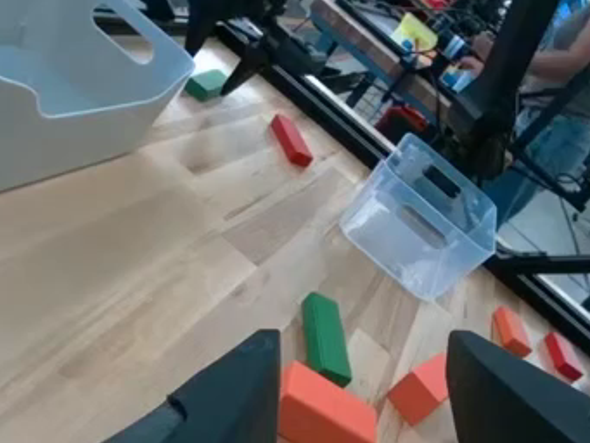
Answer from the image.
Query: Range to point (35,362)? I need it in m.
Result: 0.256 m
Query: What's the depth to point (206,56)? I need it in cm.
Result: 70.3 cm
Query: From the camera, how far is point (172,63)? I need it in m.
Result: 0.425 m
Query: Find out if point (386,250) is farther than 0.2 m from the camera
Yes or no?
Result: yes
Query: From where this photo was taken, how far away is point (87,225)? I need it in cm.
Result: 34.6 cm
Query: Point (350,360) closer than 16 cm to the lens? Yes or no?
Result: no
